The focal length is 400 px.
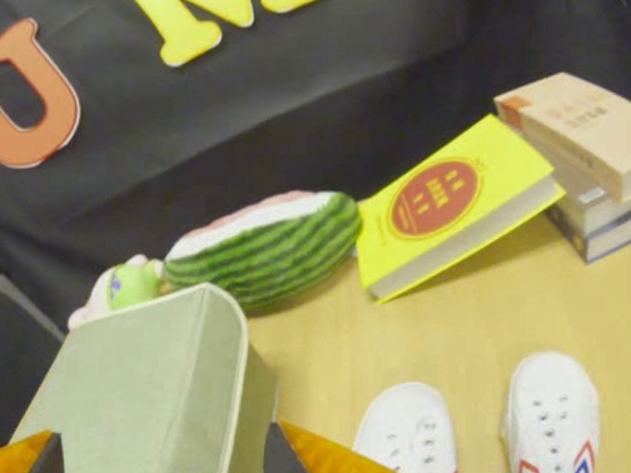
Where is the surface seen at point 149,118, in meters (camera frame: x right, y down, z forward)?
(-0.290, -0.260, 0.677)

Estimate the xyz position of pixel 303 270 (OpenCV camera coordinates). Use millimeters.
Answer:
(-15, 50, 524)

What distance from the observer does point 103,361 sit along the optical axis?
338 mm

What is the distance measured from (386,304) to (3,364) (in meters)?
0.929

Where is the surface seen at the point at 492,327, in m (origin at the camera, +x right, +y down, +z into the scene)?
(0.209, 0.103, 0.409)

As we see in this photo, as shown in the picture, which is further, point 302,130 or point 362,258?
point 302,130

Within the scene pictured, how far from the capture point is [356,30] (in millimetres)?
619

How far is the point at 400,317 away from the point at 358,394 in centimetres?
12.2

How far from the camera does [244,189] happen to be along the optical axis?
0.776 metres

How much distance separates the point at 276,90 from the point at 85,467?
682 mm

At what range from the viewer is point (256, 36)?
615 mm

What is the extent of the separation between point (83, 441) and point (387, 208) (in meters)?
0.496

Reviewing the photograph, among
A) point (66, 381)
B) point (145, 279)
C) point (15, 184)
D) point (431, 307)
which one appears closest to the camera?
point (66, 381)

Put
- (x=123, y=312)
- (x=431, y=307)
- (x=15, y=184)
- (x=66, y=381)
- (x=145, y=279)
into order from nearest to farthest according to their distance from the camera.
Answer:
1. (x=66, y=381)
2. (x=123, y=312)
3. (x=431, y=307)
4. (x=145, y=279)
5. (x=15, y=184)

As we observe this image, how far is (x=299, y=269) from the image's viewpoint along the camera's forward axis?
52.3 cm

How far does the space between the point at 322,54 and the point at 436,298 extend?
18.92 inches

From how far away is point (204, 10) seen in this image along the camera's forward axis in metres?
0.576

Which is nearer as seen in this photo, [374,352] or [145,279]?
[374,352]

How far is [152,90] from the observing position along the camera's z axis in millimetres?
647

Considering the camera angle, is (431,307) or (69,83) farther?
(69,83)

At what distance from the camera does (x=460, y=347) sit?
0.409 metres

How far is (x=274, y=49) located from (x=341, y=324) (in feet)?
1.691

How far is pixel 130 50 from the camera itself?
600 mm
